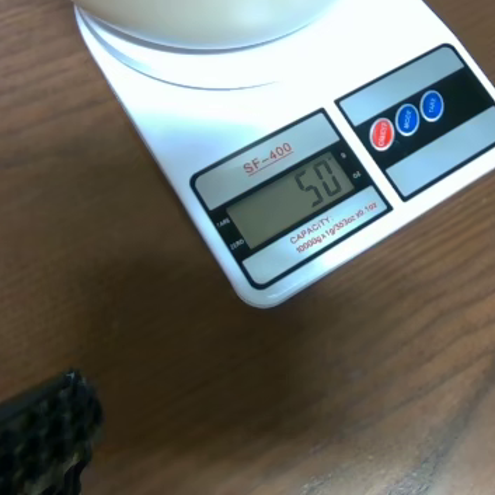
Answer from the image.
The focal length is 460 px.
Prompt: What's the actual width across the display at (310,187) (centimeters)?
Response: 1.9 cm

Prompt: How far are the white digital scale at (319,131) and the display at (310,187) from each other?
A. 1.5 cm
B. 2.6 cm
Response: B

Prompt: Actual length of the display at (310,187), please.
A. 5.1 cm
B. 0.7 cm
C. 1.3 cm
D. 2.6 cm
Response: A

